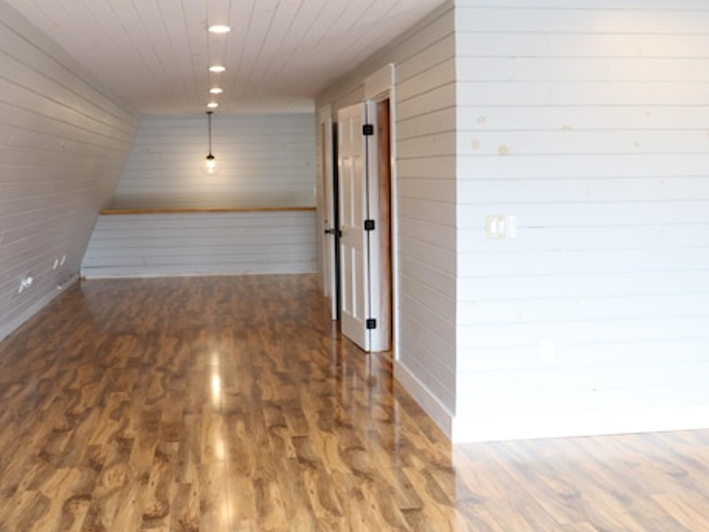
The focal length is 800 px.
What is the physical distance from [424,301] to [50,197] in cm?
373

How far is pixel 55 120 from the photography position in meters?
5.53

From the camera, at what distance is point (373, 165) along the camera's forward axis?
612cm

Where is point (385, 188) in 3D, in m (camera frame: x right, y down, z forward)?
(0.24, -0.60, 6.17)

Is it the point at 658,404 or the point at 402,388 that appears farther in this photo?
the point at 402,388

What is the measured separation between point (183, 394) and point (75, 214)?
13.5 ft

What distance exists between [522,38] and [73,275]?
25.6ft

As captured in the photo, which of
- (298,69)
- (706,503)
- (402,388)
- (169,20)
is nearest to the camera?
(706,503)

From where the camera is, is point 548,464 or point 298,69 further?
point 298,69

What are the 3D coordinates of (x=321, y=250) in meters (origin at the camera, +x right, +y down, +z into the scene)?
(-0.39, -0.18, 9.36)

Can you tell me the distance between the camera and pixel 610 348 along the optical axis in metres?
4.30

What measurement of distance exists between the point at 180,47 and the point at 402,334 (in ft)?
7.81

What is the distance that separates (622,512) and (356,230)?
3.52 metres

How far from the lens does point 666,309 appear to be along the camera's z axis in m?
4.32

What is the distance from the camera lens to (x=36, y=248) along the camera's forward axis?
7.12 meters

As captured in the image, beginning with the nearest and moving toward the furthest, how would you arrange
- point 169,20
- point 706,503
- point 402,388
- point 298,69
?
1. point 706,503
2. point 169,20
3. point 402,388
4. point 298,69

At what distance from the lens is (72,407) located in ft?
15.9

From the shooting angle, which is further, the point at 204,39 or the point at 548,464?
the point at 204,39

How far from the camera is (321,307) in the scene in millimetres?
8374

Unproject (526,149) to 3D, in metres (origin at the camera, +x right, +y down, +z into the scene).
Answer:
(0.87, -0.59, 4.10)

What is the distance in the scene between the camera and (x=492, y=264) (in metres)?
4.14

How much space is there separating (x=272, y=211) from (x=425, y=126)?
6.66m

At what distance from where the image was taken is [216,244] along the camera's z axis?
11.0 metres
